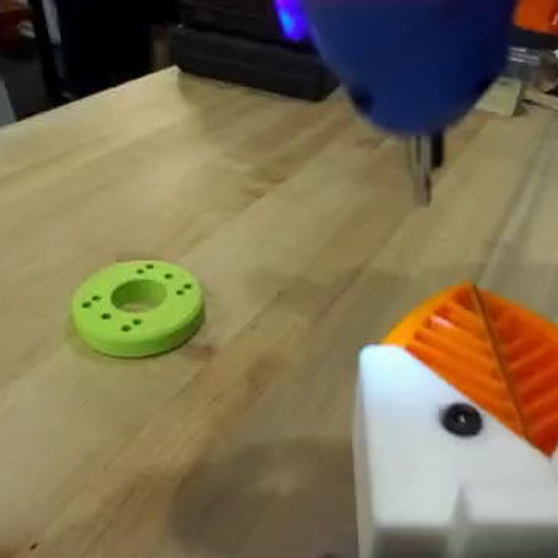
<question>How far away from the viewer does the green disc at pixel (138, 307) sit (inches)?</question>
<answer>It's about 16.3 in away.</answer>
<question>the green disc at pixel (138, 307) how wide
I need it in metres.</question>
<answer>Roughly 0.084 m.</answer>
